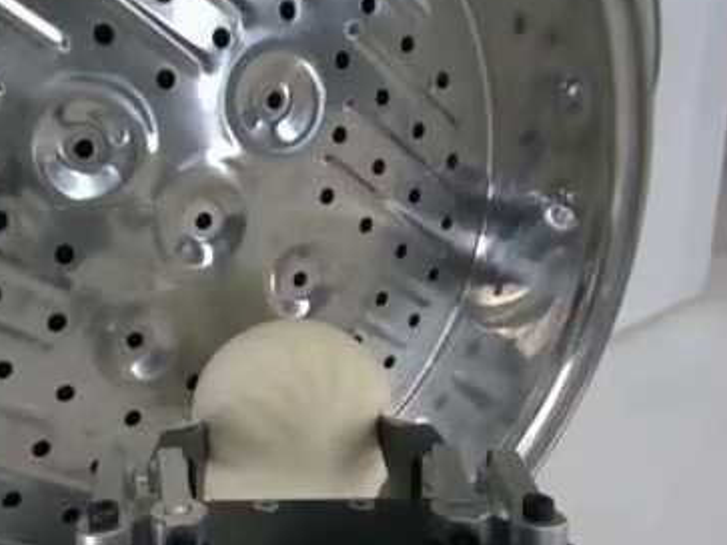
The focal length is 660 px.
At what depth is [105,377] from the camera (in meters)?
0.235

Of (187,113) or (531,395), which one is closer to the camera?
(187,113)

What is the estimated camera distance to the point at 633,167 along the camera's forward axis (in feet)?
0.868

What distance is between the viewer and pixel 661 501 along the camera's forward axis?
49.9cm

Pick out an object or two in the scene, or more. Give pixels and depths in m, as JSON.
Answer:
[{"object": "perforated tray", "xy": [83, 207], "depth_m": 0.213}]

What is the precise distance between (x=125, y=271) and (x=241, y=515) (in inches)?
4.35

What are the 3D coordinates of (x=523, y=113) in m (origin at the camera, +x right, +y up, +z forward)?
(0.067, 0.068, 0.296)

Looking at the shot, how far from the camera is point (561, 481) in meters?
0.524

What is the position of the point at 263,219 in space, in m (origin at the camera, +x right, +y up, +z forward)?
(-0.040, 0.021, 0.255)

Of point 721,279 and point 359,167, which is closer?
point 359,167

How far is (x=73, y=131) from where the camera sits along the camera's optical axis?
204 millimetres

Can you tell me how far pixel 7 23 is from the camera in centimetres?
18.4

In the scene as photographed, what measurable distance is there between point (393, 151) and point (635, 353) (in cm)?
47.5

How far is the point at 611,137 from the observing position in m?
0.265

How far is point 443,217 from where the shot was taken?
311 mm

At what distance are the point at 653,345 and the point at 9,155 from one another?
630 mm

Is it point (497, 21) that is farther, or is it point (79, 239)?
point (497, 21)

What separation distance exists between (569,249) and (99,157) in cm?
19.0
